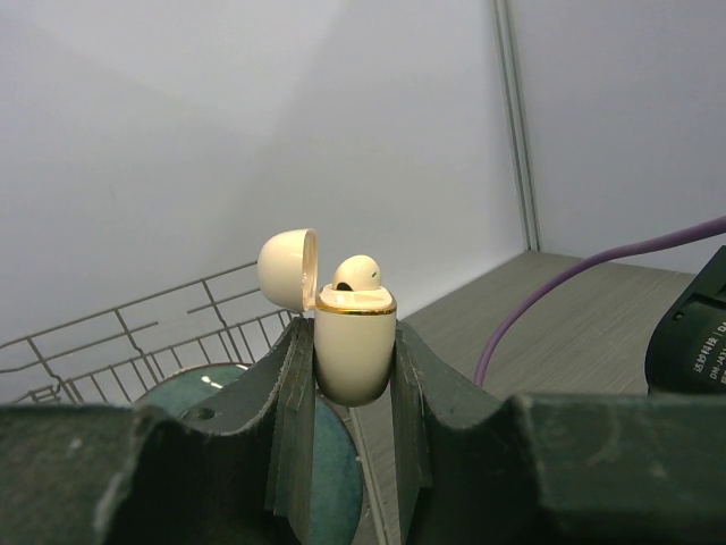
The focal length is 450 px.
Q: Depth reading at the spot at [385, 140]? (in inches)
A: I'd say 33.0 in.
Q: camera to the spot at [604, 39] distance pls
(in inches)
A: The depth is 30.5 in.
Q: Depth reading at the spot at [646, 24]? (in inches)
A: Looks like 28.1 in.
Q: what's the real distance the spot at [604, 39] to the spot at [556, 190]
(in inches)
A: 11.9 in or so.
